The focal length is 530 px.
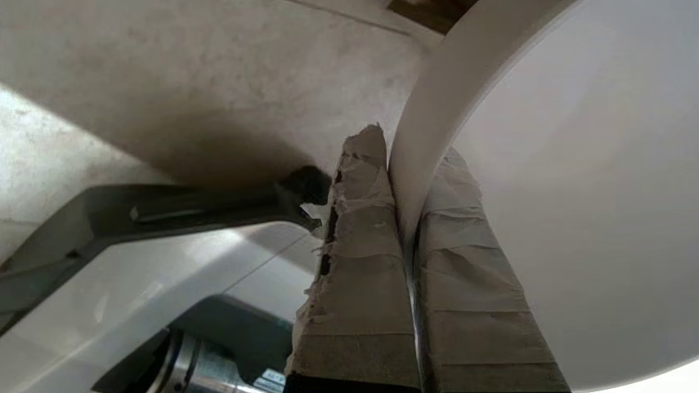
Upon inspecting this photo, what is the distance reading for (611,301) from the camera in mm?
163

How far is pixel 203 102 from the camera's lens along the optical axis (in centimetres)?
64.0

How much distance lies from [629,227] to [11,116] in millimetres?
629

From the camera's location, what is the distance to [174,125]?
25.29 inches

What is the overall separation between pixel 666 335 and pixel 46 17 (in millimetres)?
614

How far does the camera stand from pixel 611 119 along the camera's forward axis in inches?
5.85

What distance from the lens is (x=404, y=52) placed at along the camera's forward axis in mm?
690

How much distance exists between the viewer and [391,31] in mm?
672

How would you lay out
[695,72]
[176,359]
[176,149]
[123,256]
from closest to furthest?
[695,72] < [123,256] < [176,359] < [176,149]

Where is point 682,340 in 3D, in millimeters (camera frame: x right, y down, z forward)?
(99, 43, 158)

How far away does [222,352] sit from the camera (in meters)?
0.589

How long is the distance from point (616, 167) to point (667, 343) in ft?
0.182

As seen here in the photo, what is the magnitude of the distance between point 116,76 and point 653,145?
58.0cm

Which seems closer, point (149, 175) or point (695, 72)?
point (695, 72)

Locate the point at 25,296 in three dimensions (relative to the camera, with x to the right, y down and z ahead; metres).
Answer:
(-0.273, 0.085, 0.451)

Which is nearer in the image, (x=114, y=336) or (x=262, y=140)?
(x=114, y=336)

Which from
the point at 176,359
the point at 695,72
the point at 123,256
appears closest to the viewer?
the point at 695,72

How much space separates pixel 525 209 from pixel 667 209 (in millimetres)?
42

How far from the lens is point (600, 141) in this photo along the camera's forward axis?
15.3 cm

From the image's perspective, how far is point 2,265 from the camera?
0.626 meters

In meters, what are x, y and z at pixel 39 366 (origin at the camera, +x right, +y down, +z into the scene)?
(-0.263, 0.144, 0.456)

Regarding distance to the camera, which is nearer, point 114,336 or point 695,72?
point 695,72
